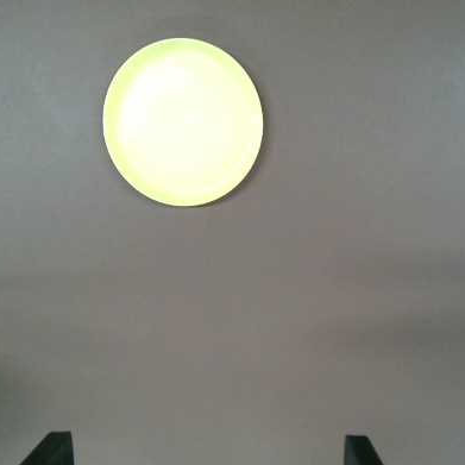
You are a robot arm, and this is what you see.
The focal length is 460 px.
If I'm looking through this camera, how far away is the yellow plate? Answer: about 53.1 centimetres
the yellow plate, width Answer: about 18.2 centimetres
